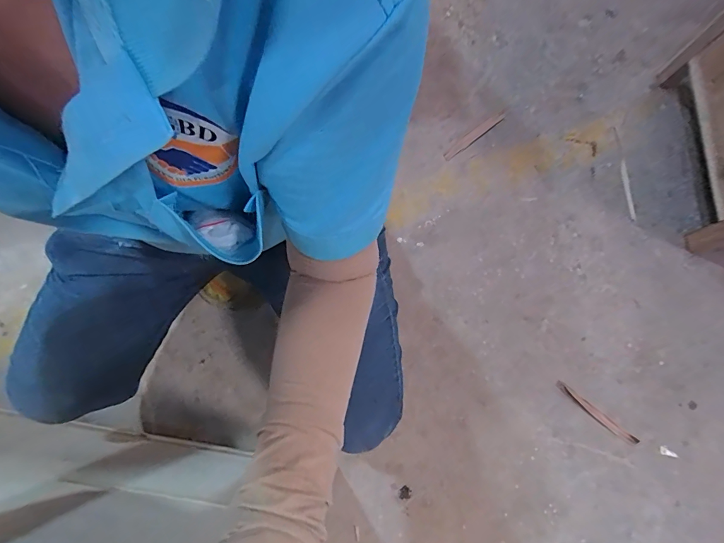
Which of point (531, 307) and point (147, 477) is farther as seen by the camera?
point (531, 307)

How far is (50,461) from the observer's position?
0.484m

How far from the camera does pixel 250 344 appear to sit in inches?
30.29

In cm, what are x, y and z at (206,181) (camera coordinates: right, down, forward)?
(-9.1, -5.2, 21.8)

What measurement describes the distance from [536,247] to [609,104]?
1.136 feet

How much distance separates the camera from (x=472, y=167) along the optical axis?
0.861 meters

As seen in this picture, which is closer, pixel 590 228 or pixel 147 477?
pixel 147 477

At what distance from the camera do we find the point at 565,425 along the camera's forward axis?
0.761 meters

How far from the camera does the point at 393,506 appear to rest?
73.3 cm

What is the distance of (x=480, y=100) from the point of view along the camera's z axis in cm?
85.8

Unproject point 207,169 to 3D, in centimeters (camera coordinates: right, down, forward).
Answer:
(-8.4, -5.5, 20.5)

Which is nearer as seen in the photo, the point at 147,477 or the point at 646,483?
the point at 147,477

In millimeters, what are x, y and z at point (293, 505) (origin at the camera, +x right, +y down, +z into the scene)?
(-38, 131, 210)

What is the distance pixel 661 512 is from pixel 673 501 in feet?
0.103

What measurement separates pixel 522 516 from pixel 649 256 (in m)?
0.619

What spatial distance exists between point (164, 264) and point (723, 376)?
1083mm

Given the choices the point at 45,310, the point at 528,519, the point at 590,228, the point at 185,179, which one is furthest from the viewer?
the point at 590,228

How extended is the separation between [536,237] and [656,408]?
42.9cm

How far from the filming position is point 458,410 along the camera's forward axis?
2.560ft

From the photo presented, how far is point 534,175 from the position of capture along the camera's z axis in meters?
0.861

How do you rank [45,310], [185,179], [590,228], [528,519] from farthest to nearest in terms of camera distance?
[590,228]
[528,519]
[45,310]
[185,179]

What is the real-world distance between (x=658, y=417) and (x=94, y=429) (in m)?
1.069

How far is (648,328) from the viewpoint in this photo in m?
0.833
